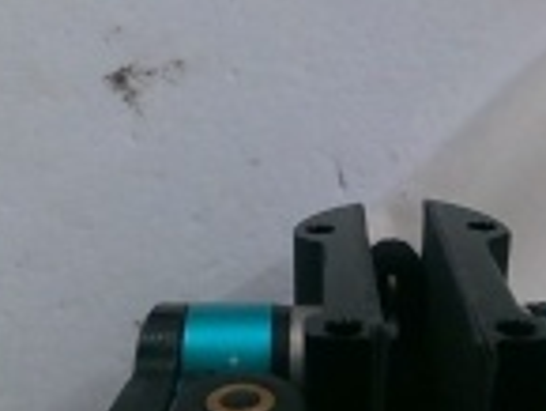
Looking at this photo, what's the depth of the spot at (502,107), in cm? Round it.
about 14 cm
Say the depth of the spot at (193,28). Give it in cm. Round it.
about 14 cm
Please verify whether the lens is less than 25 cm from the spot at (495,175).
yes
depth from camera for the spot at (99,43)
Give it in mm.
about 141 mm
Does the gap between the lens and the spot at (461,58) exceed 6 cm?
yes
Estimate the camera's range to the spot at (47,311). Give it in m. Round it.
about 0.11 m
